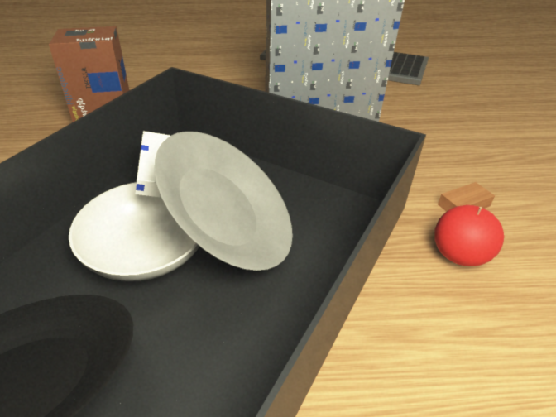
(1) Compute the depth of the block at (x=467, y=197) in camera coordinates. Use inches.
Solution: 24.4
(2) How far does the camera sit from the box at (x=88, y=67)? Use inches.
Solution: 27.5
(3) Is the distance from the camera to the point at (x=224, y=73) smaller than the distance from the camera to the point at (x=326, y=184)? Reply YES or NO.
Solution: NO
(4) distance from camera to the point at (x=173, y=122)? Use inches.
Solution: 28.7
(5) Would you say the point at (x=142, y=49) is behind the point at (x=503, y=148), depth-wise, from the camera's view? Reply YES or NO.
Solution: YES
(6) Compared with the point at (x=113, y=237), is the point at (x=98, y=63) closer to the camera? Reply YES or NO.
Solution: NO
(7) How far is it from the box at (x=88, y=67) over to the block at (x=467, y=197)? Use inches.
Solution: 24.2
